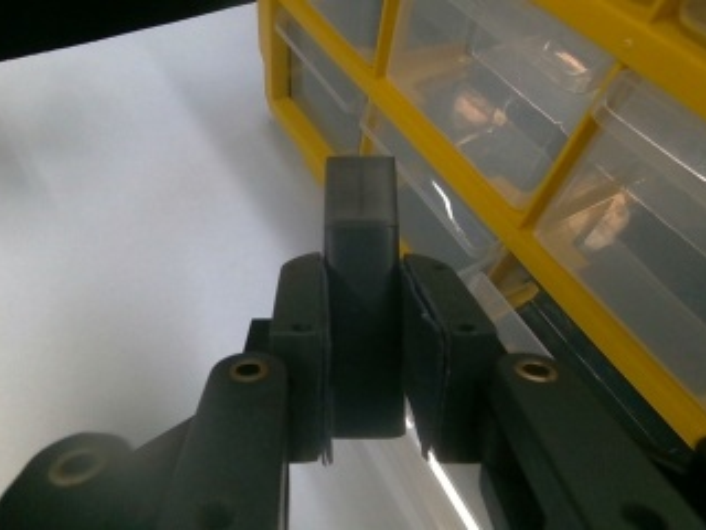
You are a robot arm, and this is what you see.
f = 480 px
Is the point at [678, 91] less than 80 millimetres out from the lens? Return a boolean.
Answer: false
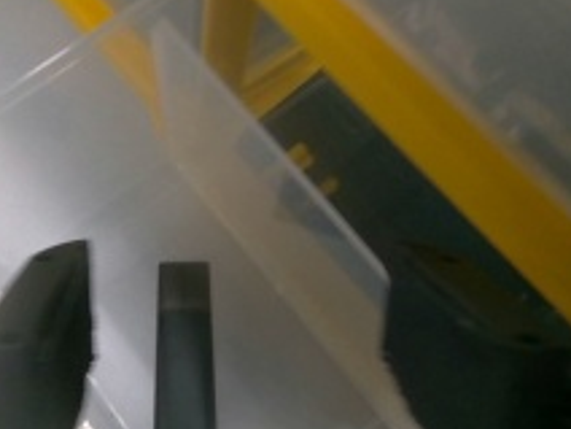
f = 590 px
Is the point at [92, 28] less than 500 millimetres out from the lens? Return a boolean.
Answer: true
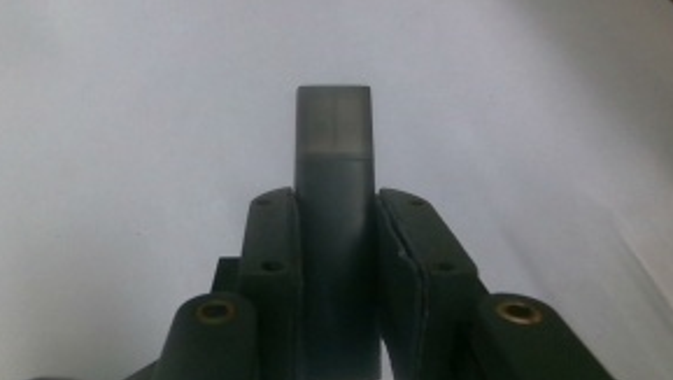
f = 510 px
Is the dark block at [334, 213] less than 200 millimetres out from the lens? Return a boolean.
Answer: true
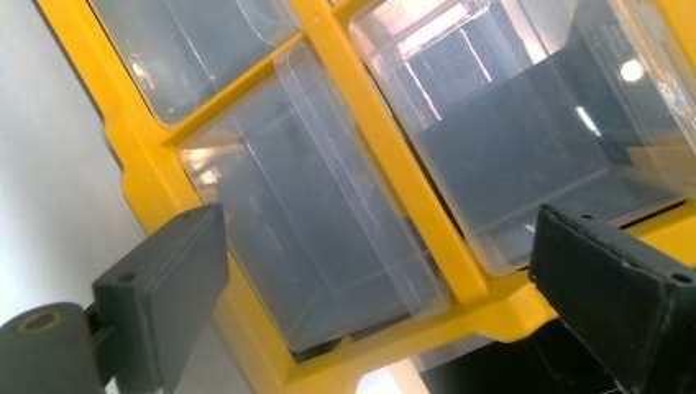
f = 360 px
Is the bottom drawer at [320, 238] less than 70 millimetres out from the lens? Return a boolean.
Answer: false
